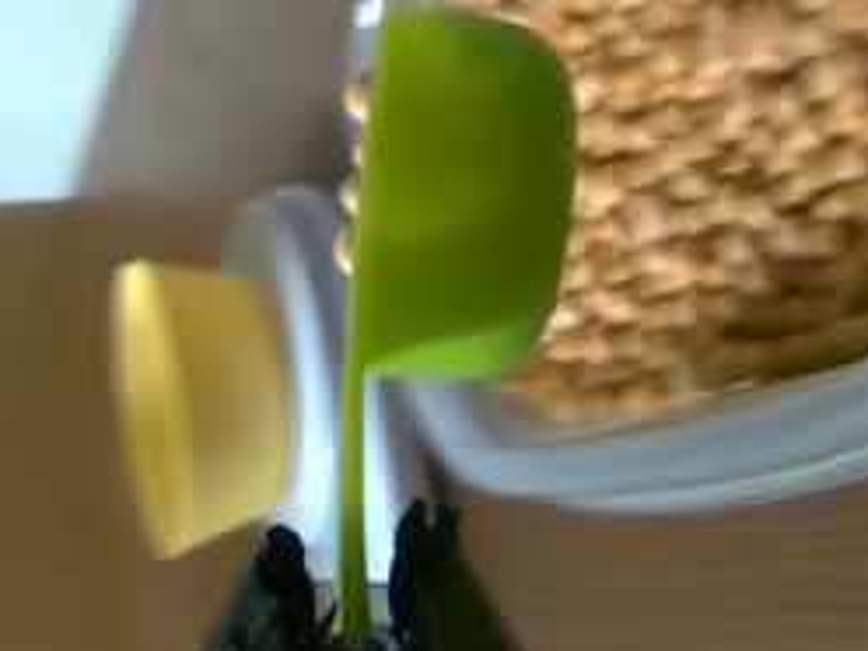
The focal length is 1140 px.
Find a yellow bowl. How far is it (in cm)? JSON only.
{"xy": [204, 390], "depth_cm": 40.9}
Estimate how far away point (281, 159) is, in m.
0.542
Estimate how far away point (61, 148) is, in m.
1.136
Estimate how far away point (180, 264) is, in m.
0.762
